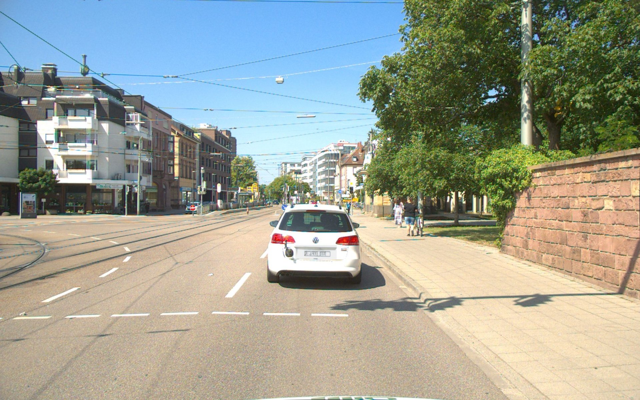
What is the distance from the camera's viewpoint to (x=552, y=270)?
10.5m

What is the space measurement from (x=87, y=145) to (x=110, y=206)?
24.5ft

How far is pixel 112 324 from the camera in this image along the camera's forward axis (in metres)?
6.68

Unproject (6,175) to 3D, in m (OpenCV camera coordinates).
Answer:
(-34.36, -2.21, 58.00)

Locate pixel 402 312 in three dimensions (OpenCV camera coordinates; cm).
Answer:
(105, 150, 734)

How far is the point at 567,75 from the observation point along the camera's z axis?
13862mm

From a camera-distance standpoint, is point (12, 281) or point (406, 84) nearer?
point (12, 281)

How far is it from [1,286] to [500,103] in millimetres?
16349

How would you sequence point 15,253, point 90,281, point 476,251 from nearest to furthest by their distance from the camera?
1. point 90,281
2. point 476,251
3. point 15,253

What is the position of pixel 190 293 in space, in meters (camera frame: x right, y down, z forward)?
(-2.19, 1.49, 8.75)

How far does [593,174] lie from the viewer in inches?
362

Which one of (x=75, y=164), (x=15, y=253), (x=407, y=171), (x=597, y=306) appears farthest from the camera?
(x=75, y=164)

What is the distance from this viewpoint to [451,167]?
29118mm

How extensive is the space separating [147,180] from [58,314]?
213ft

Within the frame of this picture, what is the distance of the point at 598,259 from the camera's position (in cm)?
908

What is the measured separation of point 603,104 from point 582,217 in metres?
3.73

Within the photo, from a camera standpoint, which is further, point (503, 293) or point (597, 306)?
point (503, 293)

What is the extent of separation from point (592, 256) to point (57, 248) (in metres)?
16.5

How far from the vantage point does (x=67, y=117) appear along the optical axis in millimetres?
58691

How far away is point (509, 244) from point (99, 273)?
9.60 m

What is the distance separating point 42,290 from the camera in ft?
30.9

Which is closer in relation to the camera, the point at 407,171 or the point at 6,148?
the point at 407,171

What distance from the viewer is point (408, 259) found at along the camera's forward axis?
13.0 m
